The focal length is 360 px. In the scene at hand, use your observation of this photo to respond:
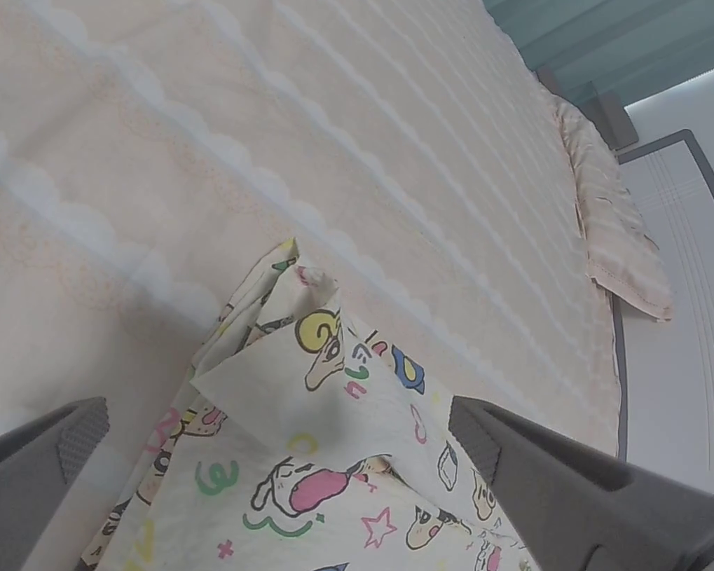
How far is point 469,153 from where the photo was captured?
410 mm

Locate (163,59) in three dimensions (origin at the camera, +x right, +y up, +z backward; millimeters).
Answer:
(-98, 118, -148)

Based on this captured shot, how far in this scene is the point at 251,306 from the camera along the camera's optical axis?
6.27 inches

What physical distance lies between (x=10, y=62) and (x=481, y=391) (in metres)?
0.386

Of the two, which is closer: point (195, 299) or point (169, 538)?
point (169, 538)

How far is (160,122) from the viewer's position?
0.144 m

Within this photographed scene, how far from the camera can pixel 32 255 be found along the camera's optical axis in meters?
0.100

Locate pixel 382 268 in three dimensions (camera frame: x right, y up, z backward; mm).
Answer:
(17, 11, -242)

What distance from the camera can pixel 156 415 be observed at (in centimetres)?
12.7

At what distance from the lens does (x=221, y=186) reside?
16.5 centimetres

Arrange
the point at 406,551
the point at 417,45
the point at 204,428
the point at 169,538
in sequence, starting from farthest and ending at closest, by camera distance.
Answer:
the point at 417,45 > the point at 406,551 > the point at 204,428 > the point at 169,538

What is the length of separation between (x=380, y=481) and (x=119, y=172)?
0.203 metres

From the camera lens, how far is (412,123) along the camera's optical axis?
32.2 centimetres

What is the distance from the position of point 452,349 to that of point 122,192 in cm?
25.5

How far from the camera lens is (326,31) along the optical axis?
260mm

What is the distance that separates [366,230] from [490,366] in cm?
18.7

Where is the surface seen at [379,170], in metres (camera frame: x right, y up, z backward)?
(0.018, 0.084, -0.262)

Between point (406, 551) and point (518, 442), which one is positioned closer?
point (518, 442)

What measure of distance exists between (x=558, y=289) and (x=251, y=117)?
0.551 metres

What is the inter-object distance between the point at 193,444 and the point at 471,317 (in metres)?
0.254

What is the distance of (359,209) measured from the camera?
0.768ft

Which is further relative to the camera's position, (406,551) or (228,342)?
(406,551)

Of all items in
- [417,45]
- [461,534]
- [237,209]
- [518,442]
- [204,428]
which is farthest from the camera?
[417,45]
